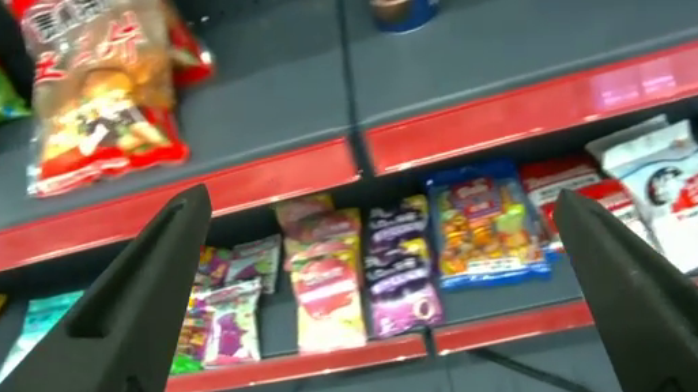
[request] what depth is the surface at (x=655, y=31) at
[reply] 34.7 centimeters
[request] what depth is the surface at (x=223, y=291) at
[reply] 80.0 centimeters
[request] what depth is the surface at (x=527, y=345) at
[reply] 98.8 centimeters
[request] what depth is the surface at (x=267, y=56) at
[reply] 51.5 centimeters
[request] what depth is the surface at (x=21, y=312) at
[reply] 93.8 centimeters
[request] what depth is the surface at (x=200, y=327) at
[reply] 78.7 centimeters
